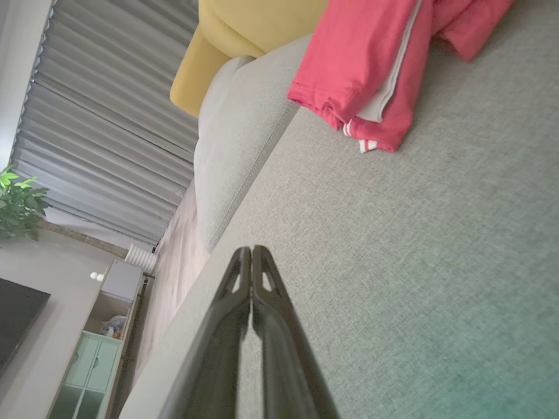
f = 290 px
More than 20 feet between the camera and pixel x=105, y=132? No.
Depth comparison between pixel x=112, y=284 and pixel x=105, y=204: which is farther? Pixel x=105, y=204.
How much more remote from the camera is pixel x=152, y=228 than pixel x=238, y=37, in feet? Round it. About 8 feet.
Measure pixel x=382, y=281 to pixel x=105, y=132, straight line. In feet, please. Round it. About 13 feet.
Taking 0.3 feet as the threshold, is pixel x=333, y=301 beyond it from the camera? Yes.
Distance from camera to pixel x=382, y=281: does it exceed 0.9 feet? No.
